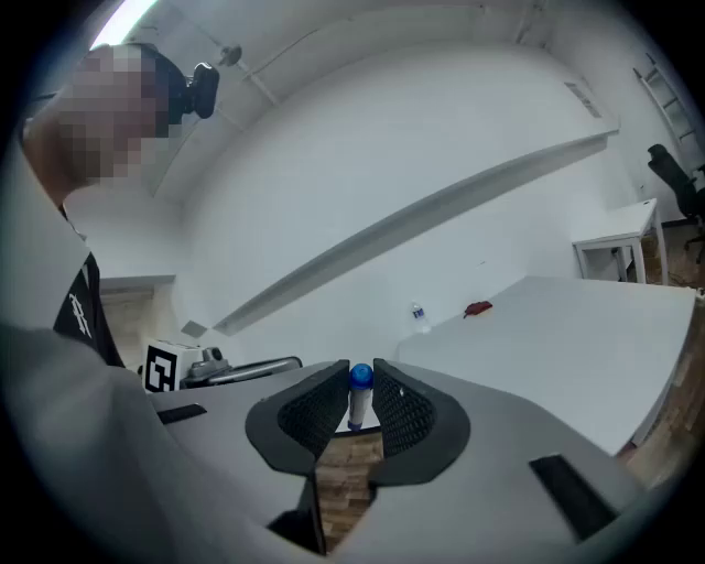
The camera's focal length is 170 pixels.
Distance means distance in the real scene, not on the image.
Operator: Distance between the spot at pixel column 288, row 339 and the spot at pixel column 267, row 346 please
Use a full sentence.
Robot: The spot at pixel column 288, row 339 and the spot at pixel column 267, row 346 are 9.2 inches apart.
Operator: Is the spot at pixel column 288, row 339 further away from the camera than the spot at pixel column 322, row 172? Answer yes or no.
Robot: Yes
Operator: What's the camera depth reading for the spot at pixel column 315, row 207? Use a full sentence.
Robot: The spot at pixel column 315, row 207 sits 34.1 inches from the camera.
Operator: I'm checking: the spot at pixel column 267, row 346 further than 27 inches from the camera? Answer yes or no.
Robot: Yes
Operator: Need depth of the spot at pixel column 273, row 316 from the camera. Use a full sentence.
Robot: In camera coordinates, the spot at pixel column 273, row 316 has a depth of 45.0 inches.
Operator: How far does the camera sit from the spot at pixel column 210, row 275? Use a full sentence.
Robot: From where the picture was taken, the spot at pixel column 210, row 275 is about 43.4 inches away.
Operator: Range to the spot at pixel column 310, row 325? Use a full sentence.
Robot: The distance between the lens and the spot at pixel column 310, row 325 is 42.9 inches.
